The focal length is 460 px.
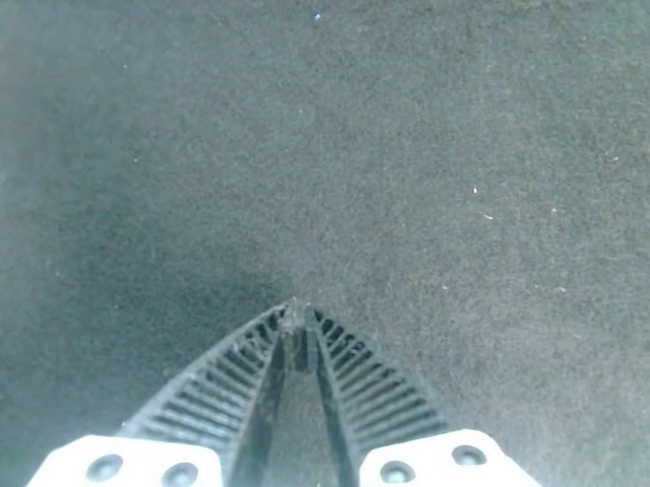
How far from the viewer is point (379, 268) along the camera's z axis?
13.9 cm

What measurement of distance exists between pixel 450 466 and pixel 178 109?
0.12 m

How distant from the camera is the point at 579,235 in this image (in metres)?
0.14

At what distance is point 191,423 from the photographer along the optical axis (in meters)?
0.08

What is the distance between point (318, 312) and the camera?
0.12 metres

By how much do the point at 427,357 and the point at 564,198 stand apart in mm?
65

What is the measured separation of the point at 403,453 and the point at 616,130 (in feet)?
0.42

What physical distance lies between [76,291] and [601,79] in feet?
0.57

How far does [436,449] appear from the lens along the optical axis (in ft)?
0.25

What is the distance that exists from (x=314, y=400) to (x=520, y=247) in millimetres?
77

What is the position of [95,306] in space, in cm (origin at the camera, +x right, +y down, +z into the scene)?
(-6.9, 1.8, 13.2)

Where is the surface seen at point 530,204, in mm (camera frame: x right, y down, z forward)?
(60, -12, 142)

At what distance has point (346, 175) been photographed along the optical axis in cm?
14.2

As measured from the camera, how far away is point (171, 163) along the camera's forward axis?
141mm

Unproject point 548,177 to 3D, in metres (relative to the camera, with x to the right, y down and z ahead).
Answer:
(0.066, -0.021, 0.143)

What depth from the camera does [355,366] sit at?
0.10 meters

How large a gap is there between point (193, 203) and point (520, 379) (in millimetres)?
111

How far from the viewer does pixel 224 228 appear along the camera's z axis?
5.48 inches
